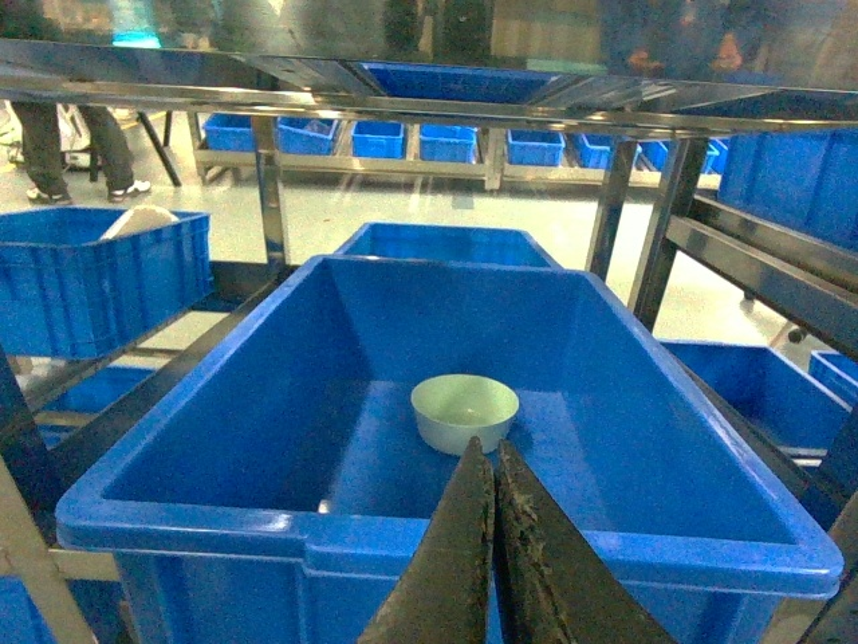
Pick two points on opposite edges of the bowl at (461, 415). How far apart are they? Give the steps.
Real span ≈ 11.0 cm
Endpoints: (416, 415), (514, 415)
Apparent span = 514 − 416 = 98 px
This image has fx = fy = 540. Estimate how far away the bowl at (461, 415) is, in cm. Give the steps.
Depth = focal length × real span / apparent span = 540 × 11.0 / 98 = 60.6 cm
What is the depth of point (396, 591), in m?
0.066
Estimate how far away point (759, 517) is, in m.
0.275
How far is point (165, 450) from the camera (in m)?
0.292
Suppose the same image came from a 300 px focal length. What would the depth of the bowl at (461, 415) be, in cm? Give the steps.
Depth = focal length × real span / apparent span = 300 × 11.0 / 98 = 33.7 cm
